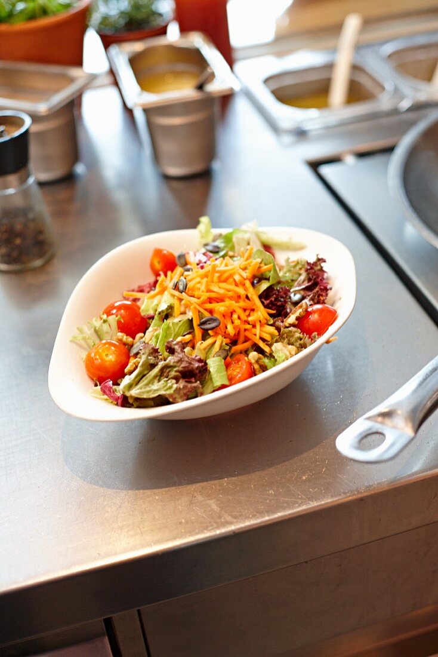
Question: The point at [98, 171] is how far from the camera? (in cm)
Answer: 105.1 cm

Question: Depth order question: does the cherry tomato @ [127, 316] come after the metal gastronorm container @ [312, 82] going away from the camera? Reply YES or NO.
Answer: NO

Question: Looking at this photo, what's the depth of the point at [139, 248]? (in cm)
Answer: 81.0 cm

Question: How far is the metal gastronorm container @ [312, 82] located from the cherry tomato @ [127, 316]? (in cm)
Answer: 55.8 cm

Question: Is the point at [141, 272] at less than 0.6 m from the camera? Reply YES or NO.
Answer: NO

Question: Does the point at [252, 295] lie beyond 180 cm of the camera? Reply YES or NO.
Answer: NO

